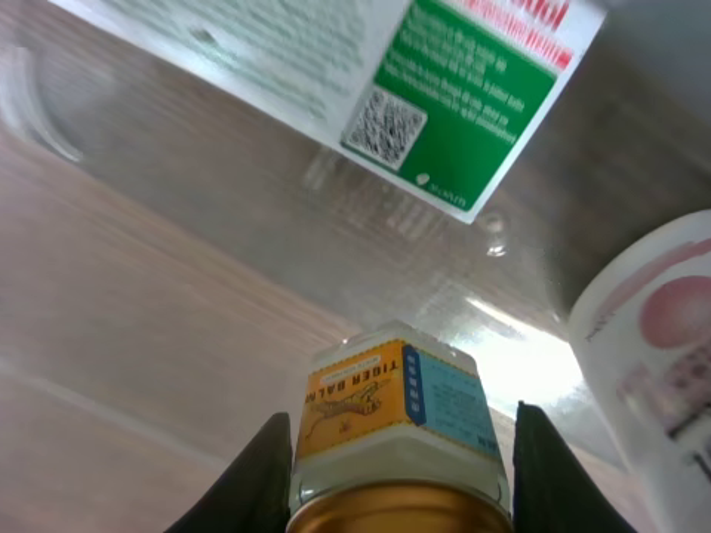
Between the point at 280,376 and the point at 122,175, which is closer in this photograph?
the point at 122,175

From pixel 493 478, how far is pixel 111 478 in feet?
0.656

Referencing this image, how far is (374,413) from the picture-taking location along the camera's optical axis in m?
0.088

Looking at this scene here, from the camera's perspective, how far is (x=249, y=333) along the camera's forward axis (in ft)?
0.570

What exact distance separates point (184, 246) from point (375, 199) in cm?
6.5

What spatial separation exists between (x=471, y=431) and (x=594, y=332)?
6.4cm

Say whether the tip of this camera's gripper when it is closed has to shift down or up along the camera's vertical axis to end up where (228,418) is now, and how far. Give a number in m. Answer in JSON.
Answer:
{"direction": "down", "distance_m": 0.027}

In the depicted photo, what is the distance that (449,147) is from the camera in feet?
0.338

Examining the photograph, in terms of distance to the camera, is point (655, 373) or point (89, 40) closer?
point (655, 373)

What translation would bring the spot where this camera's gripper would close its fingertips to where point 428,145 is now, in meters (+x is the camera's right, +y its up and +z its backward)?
(0.012, 0.061, -0.008)

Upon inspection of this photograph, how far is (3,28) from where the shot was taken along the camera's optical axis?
0.131 meters

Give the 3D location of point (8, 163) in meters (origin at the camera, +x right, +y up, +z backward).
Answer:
(-0.106, 0.031, -0.150)

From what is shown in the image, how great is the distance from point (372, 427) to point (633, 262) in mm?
94

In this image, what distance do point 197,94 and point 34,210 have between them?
70 millimetres

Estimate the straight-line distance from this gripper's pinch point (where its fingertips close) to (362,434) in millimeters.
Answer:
11

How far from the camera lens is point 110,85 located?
0.136 metres

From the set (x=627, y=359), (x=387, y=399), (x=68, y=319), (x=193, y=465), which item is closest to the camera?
(x=387, y=399)

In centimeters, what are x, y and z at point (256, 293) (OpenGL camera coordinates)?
(-3.3, -0.9, -16.5)

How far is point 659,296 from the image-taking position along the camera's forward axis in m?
0.116

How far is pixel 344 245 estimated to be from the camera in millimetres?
154

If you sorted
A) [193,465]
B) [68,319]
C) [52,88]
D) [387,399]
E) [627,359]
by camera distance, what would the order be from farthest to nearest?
[193,465] > [68,319] > [52,88] > [627,359] > [387,399]

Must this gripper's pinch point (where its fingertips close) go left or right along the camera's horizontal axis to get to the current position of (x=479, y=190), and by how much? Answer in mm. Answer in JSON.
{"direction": "right", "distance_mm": 24}

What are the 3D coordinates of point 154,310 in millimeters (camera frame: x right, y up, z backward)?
(-71, -15, -172)

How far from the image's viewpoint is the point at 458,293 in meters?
0.159

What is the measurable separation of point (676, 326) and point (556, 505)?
0.070 m

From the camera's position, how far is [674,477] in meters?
0.092

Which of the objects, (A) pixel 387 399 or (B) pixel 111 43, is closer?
(A) pixel 387 399
